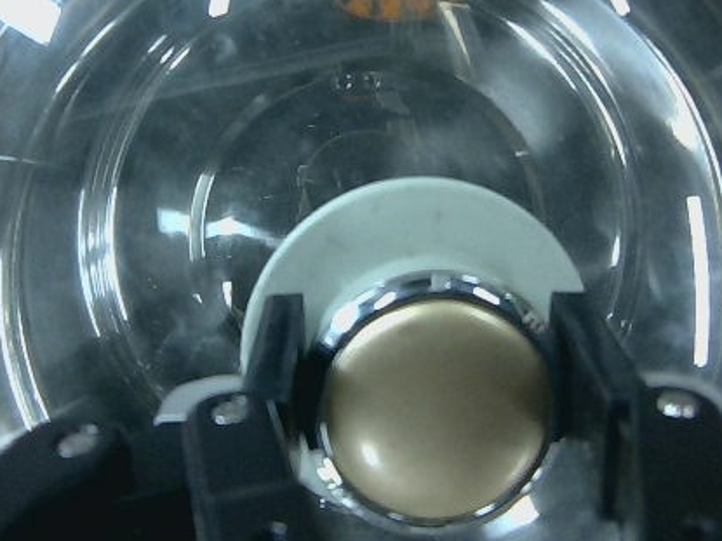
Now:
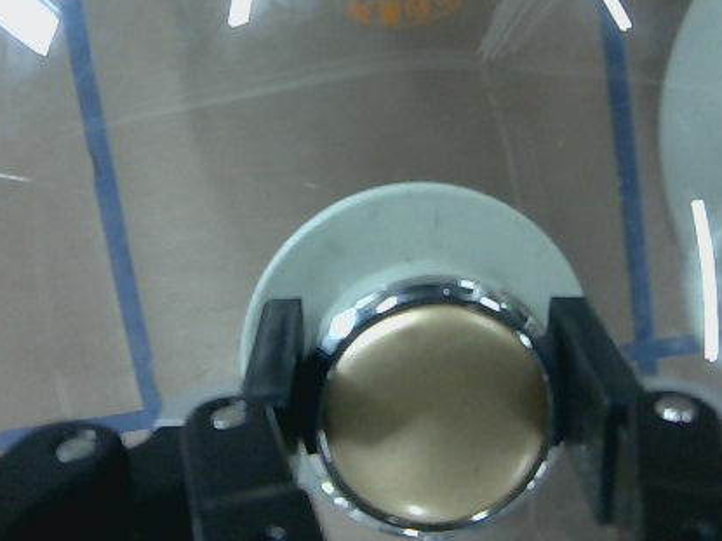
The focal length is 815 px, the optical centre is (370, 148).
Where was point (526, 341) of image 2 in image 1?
moved
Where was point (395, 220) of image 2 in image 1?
moved
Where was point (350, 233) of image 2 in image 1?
moved
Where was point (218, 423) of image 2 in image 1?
on the gripper
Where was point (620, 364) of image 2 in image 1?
on the gripper
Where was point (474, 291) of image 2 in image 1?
moved
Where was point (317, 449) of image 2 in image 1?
moved
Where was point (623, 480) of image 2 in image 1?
on the gripper
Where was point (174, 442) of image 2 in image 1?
on the gripper
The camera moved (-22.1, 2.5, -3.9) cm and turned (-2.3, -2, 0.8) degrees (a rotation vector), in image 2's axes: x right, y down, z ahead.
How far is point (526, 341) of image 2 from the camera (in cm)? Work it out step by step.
In image 1: it moved, so can't triangulate
Depth by eye ≈ 13.3 cm
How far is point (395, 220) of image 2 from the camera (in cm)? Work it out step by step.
In image 1: it moved, so can't triangulate
Depth by eye ≈ 15.4 cm
